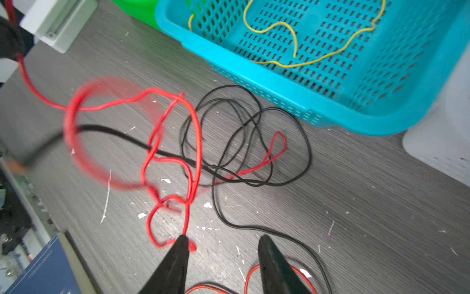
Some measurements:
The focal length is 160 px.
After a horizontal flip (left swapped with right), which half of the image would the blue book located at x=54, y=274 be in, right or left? Right.
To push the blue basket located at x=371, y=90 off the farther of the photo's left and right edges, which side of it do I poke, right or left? Right.
